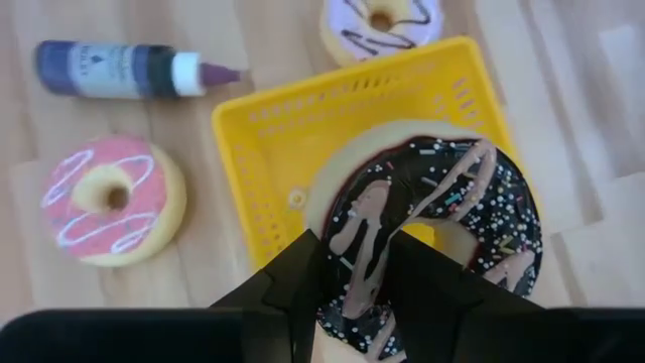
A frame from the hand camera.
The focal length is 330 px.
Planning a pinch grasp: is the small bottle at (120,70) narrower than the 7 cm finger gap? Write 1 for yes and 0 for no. 1
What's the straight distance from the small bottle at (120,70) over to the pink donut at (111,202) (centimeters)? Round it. 8 cm
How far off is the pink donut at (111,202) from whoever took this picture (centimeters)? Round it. 20 cm
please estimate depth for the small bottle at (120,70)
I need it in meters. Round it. 0.19 m
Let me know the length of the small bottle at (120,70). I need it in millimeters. 120 mm
